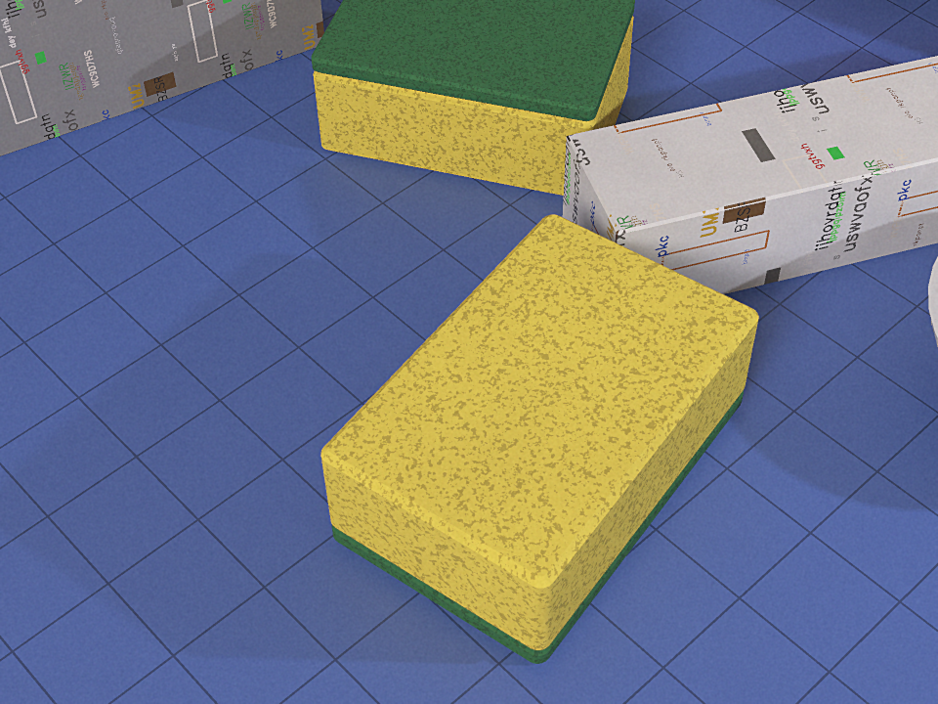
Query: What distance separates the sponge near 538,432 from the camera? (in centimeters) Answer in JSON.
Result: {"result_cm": 37.7}
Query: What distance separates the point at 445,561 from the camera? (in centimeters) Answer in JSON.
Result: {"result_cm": 37.0}
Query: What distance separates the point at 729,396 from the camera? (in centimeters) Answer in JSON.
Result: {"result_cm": 41.4}
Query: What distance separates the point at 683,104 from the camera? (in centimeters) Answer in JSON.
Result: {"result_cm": 51.8}
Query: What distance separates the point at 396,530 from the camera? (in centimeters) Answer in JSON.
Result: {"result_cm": 37.5}
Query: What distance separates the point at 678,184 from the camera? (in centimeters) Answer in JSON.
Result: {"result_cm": 43.6}
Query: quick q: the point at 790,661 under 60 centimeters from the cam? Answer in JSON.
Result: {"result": true}
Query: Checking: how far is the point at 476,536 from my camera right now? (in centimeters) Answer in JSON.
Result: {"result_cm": 35.7}
